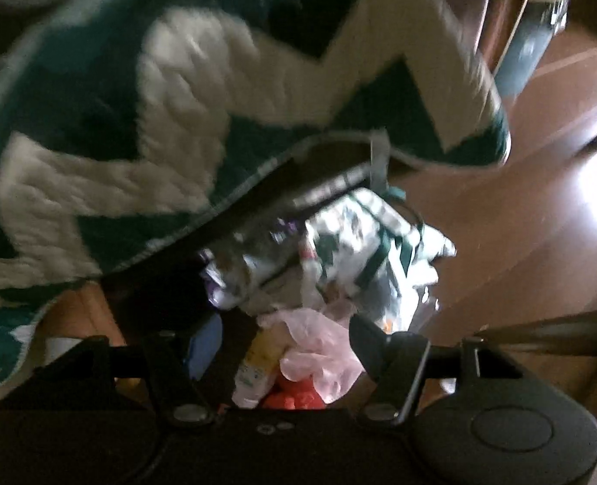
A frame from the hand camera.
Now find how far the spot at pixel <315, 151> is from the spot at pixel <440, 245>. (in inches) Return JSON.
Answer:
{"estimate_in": 8.7}
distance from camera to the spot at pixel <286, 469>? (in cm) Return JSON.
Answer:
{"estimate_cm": 4.3}
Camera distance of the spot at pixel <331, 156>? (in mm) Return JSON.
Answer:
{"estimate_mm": 410}
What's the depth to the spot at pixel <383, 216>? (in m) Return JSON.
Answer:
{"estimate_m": 0.443}
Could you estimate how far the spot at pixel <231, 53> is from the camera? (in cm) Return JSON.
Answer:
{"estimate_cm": 16.6}
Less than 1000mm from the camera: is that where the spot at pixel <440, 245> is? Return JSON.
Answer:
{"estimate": true}
